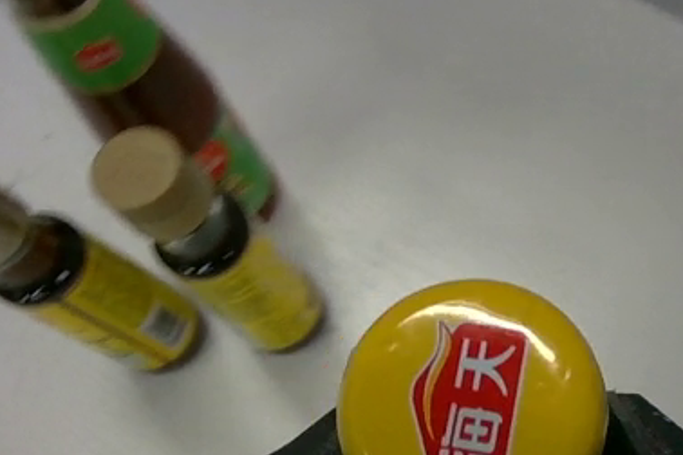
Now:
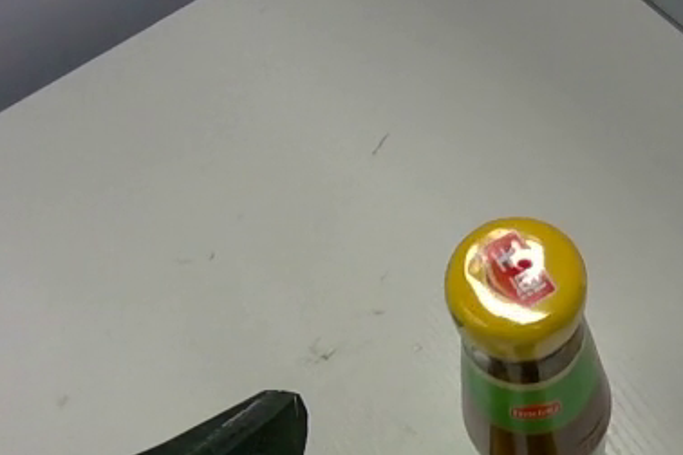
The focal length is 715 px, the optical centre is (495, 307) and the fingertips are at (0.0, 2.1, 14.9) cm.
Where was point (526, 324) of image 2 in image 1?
out of view
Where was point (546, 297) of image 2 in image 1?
out of view
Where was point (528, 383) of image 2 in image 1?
[64, 14]
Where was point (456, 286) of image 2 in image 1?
out of view
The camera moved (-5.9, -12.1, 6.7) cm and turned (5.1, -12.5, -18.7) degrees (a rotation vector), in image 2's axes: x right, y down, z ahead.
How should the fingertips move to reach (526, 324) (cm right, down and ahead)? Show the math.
Same point in image 1: out of view, so can't triangulate
Depth ≈ 15.7 cm
Right of the camera = (x − centre x) × depth / focal length = (526 − 495) × 15.7 / 715 = 0.7 cm
Down from the camera = (y − centre y) × depth / focal length = (324 − 307) × 15.7 / 715 = 0.4 cm
From the fingertips = (right, down, depth) − fingertips = (0.7, 0.4, 15.7) − (0.0, 2.1, 14.9) = (0.7, -1.7, 0.8) cm
Would closing now pinch that exact spot? no
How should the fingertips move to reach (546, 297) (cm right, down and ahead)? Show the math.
Same point in image 1: out of view, so can't triangulate
Depth ≈ 15.8 cm
Right of the camera = (x − centre x) × depth / focal length = (546 − 495) × 15.8 / 715 = 1.1 cm
Down from the camera = (y − centre y) × depth / focal length = (297 − 307) × 15.8 / 715 = -0.2 cm
From the fingertips = (right, down, depth) − fingertips = (1.1, -0.2, 15.8) − (0.0, 2.1, 14.9) = (1.1, -2.3, 0.9) cm
Would closing now pinch that exact spot? no
